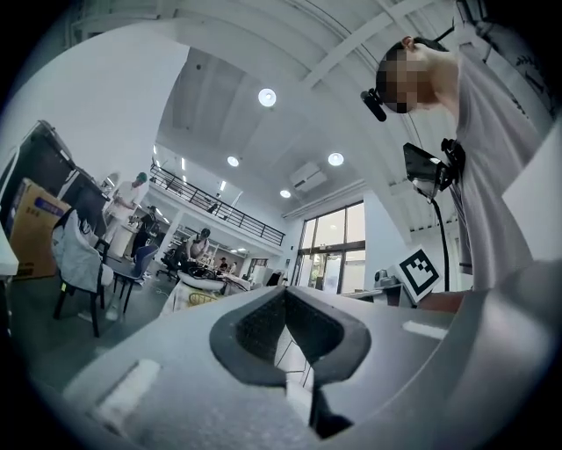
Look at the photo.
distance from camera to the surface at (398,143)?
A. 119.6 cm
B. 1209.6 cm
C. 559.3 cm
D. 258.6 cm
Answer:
A
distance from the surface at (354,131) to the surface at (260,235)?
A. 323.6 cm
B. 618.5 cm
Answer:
B
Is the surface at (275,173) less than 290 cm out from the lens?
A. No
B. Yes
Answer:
A
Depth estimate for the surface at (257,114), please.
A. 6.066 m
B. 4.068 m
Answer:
B
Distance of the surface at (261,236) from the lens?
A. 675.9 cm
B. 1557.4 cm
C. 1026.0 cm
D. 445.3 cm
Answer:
A
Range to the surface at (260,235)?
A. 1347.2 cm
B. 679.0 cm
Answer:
B
